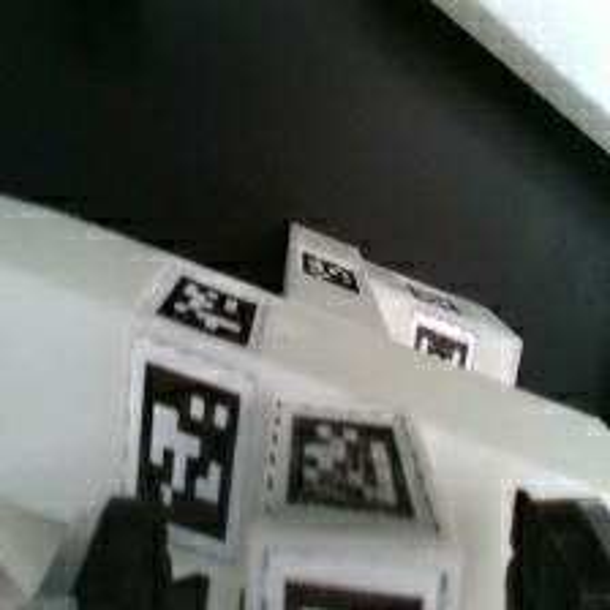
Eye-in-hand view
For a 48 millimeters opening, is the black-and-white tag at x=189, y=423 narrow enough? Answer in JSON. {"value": true}
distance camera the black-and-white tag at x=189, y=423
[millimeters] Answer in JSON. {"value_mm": 96}
